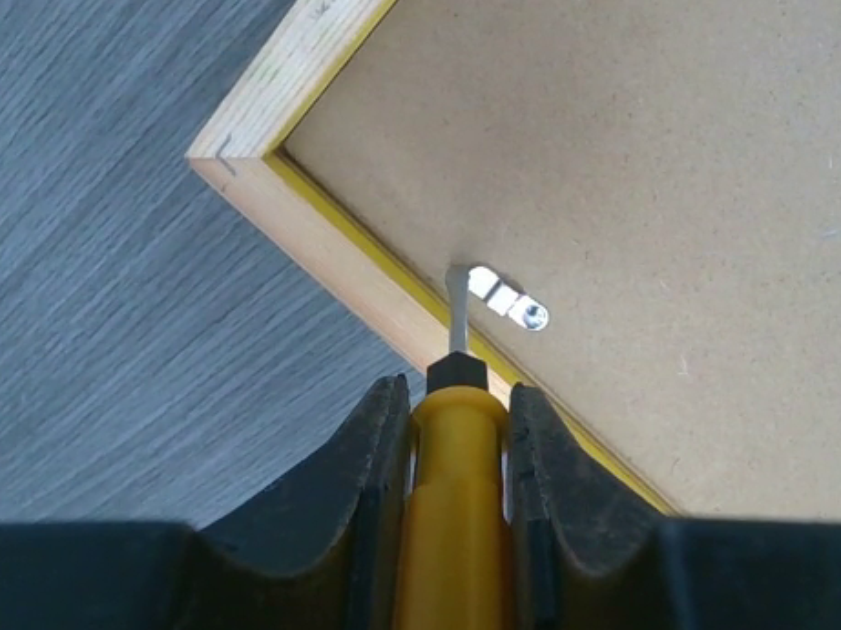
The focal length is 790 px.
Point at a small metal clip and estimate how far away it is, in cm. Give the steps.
Position in the image: (493, 289)
Edges: (469, 274), (544, 326)
Span in pixels = √((544 − 469)² + (326 − 274)²) = 91 px
Actual span ≈ 2.4 cm
Distance from the camera = focal length × actual span ÷ span in pixels = 790 × 2.4 ÷ 91 = 20.8 cm
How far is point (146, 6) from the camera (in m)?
0.20
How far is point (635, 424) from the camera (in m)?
0.21
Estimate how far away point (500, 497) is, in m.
0.11
